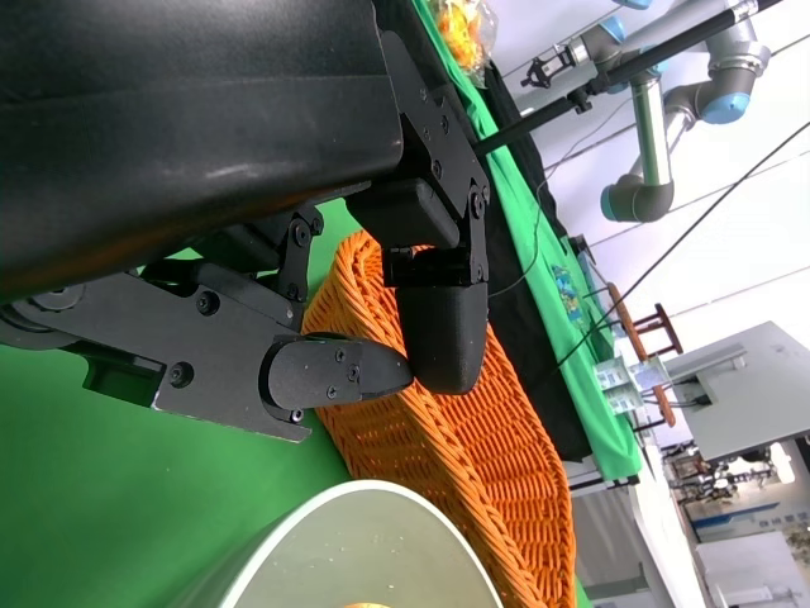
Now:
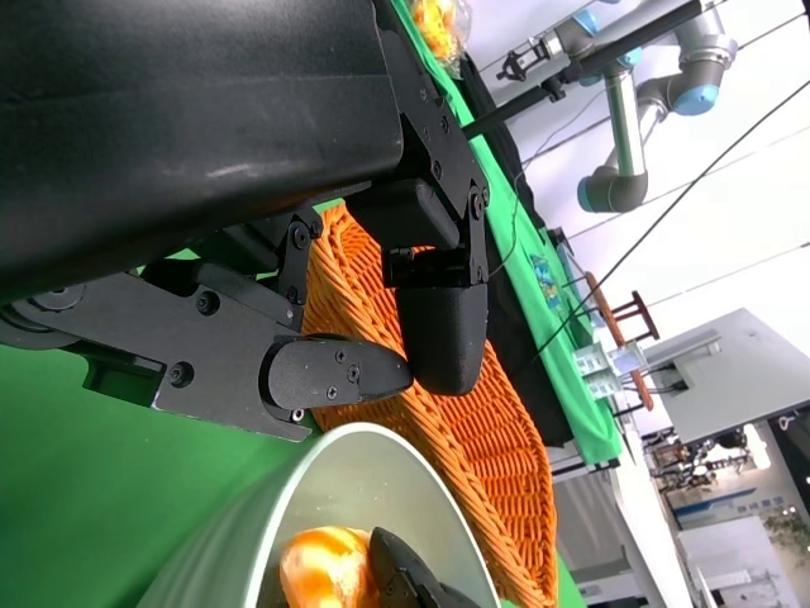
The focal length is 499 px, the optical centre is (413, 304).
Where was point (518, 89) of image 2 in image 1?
[543, 97]
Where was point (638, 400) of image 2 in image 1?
[659, 416]
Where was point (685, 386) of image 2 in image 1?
[708, 401]
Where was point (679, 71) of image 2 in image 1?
[708, 78]
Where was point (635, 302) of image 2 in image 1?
[658, 314]
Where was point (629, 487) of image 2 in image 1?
[648, 503]
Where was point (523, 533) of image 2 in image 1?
[541, 561]
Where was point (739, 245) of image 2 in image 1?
[767, 256]
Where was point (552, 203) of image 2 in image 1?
[575, 212]
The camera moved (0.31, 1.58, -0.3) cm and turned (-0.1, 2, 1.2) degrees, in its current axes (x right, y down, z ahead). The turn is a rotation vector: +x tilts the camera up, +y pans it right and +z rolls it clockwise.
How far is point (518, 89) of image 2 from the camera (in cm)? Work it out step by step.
Match in image 1: (543, 97)
Lens distortion: small
Corrected for the turn = (543, 97) rotated by (0.1, -2, -1.2) degrees = (520, 95)
Shift in y = 95 − 89 = 6 px, too small to triangulate
Depth ≈ 135.3 cm
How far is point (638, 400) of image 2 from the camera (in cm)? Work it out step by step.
Match in image 1: (659, 416)
Lens distortion: small
Corrected for the turn = (659, 416) rotated by (0.1, -2, -1.2) degrees = (640, 408)
Shift in y = 408 − 400 = 8 px, too small to triangulate
Depth ≈ 109.3 cm
